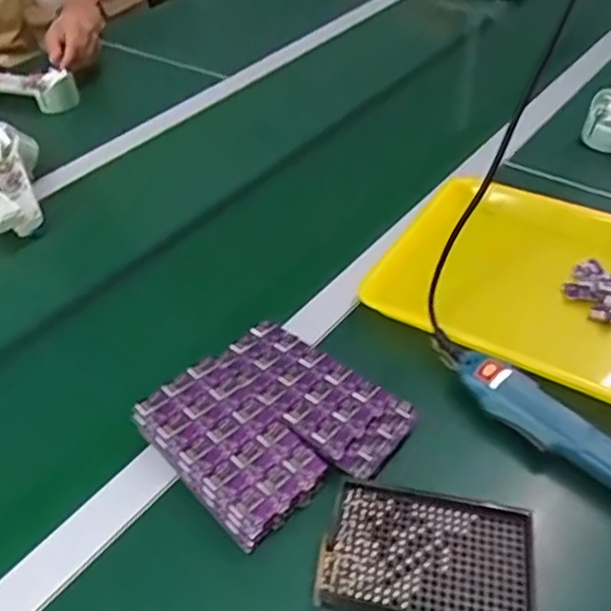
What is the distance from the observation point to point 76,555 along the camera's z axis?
1.570 ft

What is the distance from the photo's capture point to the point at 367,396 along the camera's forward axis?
0.508 meters

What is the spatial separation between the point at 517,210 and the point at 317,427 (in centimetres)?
37.5

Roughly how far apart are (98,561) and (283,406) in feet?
0.608

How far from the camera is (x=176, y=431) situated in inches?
19.05

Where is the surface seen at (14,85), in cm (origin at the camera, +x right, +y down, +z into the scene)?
(-46.2, -35.0, 99.3)

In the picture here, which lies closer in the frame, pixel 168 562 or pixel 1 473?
pixel 168 562

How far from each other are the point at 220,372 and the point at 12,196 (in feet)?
1.406

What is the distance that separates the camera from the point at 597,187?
2.406 feet

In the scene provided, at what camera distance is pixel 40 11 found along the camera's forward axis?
120.9cm

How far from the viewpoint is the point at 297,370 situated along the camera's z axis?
1.754ft

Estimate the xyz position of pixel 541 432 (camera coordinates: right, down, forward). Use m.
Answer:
(0.184, 0.099, 0.495)

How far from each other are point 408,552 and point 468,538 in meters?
0.043

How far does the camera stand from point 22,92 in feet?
3.236

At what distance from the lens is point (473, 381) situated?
52.2 centimetres

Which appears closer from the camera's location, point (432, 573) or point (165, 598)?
point (432, 573)

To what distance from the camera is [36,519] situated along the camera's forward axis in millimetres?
944

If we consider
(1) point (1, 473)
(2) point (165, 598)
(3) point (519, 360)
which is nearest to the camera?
(2) point (165, 598)

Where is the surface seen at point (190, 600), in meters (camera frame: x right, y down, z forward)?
(-0.089, 0.228, 0.481)

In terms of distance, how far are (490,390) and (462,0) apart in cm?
108.4

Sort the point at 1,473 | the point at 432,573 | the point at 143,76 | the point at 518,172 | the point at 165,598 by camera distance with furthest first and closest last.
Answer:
the point at 143,76, the point at 1,473, the point at 518,172, the point at 165,598, the point at 432,573

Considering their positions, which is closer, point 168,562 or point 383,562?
point 383,562

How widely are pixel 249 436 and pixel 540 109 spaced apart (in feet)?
2.778
